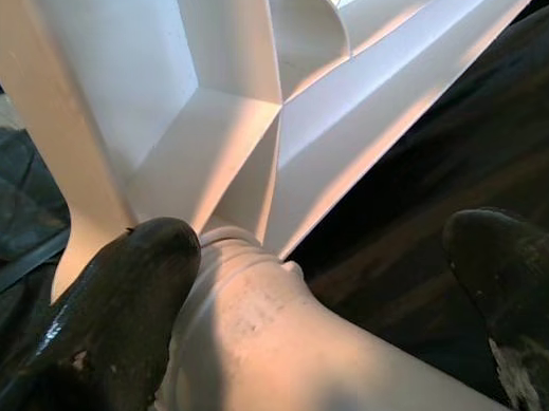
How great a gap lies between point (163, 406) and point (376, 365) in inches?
1.81

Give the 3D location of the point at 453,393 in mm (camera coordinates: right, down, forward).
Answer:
(35, 36, 82)

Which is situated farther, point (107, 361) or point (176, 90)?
point (176, 90)

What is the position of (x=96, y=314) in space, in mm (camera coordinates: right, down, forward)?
(-26, 16, 63)

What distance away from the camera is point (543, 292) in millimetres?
65

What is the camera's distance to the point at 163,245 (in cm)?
8.2

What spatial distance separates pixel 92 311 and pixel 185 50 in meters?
0.098

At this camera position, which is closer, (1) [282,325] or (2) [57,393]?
(2) [57,393]

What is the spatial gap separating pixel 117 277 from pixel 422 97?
0.713ft

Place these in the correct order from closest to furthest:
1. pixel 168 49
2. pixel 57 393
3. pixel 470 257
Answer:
pixel 57 393, pixel 470 257, pixel 168 49

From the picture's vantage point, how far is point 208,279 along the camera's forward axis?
0.099 meters

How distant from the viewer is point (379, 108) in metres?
0.228

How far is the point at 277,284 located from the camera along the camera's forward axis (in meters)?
0.106

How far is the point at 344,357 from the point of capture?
0.291 feet

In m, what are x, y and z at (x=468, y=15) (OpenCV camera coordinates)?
(0.138, -0.136, 0.294)

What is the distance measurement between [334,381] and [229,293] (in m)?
0.030

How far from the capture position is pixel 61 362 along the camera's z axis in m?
0.057

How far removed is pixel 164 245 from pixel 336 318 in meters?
0.045

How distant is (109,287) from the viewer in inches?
2.64

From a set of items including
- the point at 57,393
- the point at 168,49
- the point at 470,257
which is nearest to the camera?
the point at 57,393

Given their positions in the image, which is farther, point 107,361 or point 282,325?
point 282,325

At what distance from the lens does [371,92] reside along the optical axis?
23.2 centimetres

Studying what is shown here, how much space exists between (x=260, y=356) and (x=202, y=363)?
1.2 cm
